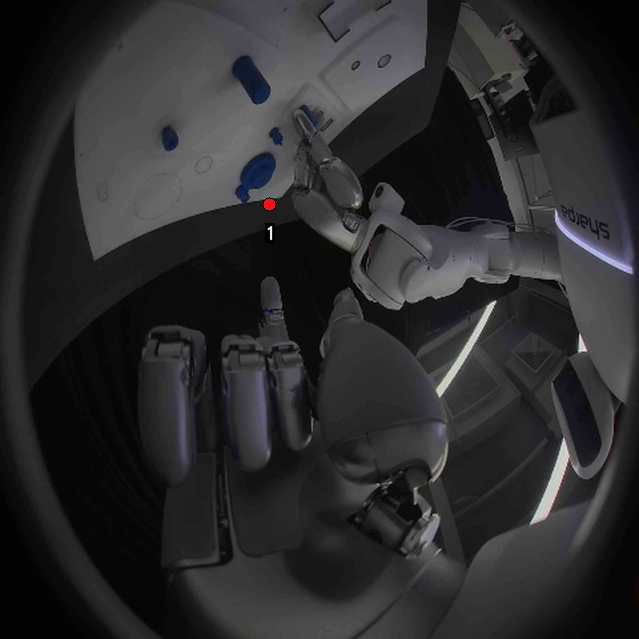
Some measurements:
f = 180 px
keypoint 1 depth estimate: 40.7 centimetres.
